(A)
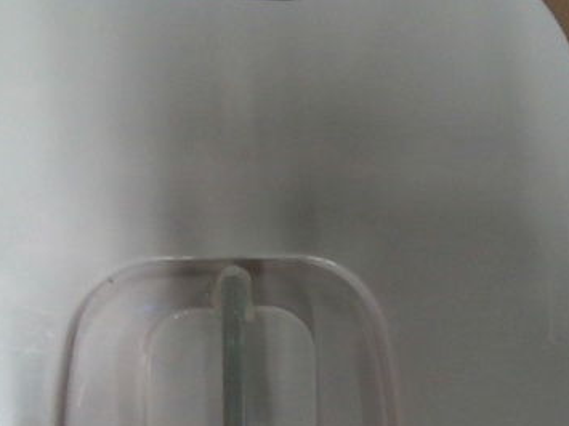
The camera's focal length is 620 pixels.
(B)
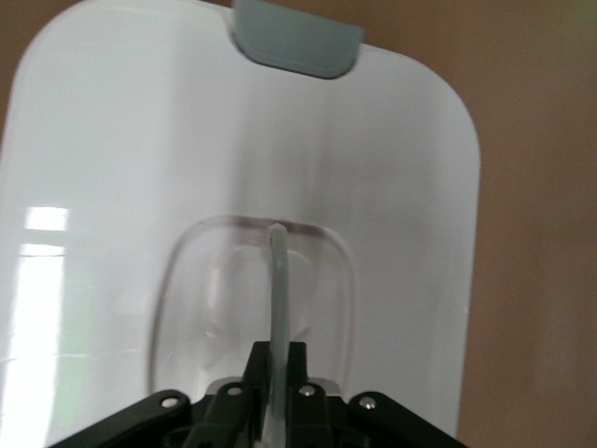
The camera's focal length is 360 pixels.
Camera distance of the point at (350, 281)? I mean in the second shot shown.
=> 10.7 inches
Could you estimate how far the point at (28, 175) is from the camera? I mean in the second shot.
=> 7.8 inches
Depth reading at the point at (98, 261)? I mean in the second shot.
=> 8.3 inches
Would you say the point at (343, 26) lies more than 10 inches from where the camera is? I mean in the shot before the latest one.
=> nope
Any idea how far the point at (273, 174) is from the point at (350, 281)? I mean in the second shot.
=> 3.8 inches
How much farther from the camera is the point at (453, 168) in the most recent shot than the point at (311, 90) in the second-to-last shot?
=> 4.7 inches
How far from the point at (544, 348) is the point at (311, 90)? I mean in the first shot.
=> 4.2 inches
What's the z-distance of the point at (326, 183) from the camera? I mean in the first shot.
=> 7.5 inches
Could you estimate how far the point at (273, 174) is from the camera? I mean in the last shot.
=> 9.9 inches
